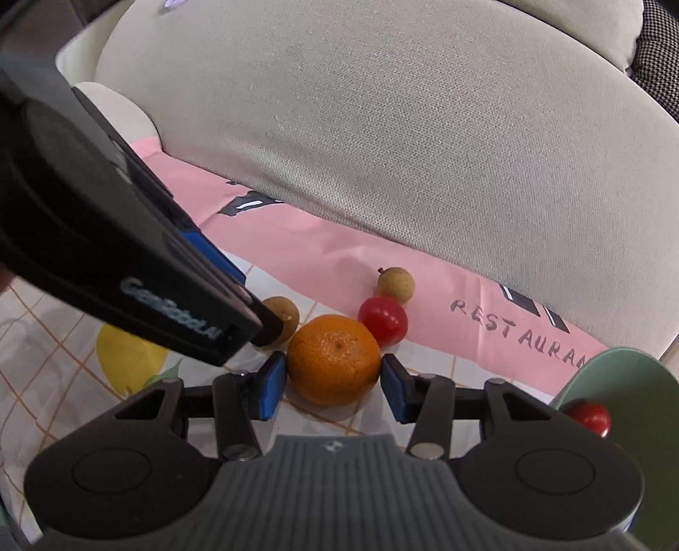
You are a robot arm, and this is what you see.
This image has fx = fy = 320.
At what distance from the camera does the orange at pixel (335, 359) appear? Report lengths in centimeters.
12.4 centimeters.
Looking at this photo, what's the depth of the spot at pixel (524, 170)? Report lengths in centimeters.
23.3 centimeters.
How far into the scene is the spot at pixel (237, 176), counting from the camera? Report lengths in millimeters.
320 millimeters.
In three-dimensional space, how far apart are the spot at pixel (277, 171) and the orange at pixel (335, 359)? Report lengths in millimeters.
238 millimeters.
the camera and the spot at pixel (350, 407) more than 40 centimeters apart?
No.
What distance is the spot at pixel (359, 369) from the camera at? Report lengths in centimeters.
12.5 centimeters.
